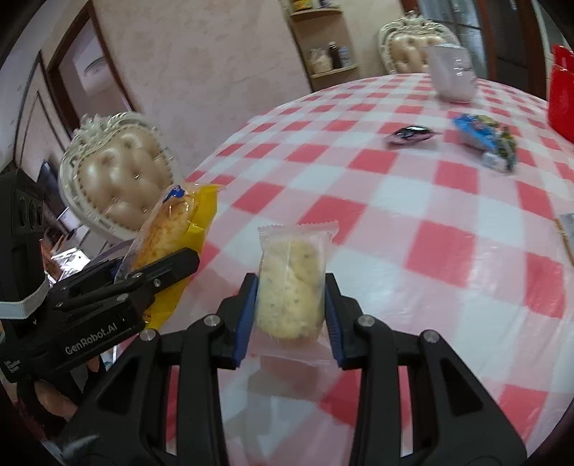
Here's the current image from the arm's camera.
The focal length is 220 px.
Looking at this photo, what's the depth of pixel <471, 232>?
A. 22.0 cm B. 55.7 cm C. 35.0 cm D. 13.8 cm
D.
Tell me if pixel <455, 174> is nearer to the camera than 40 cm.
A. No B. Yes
B.
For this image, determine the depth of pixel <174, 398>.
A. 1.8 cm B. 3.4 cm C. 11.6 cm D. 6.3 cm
C.
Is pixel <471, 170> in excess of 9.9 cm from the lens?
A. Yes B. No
A.
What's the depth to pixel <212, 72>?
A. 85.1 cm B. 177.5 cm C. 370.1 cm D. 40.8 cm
A.
